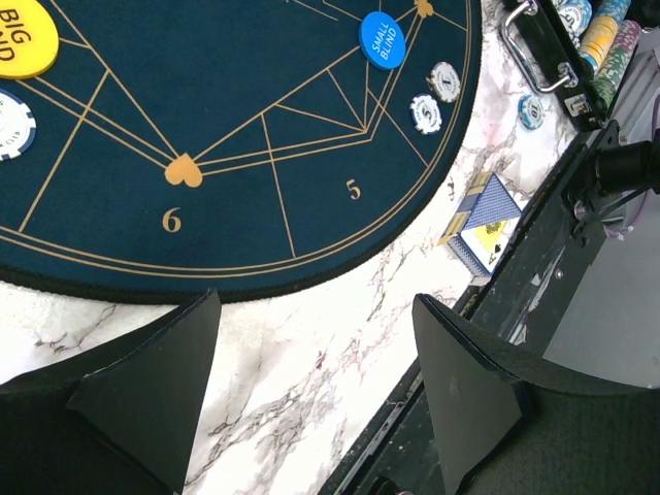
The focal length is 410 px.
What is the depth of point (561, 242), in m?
0.519
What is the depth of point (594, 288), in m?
0.561
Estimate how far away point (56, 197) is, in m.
0.228
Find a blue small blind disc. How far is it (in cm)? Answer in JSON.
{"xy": [382, 35], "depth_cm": 35.7}
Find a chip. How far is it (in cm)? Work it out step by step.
Location: (17, 119)
Edge pixels: (18, 98), (18, 156)
Span in pixels = 156 − 98 = 58 px
True span ≈ 3.2 cm
Distance = focal length × true span / span in pixels = 410 × 3.2 / 58 = 22.6 cm
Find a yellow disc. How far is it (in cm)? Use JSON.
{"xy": [28, 31], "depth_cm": 22.1}
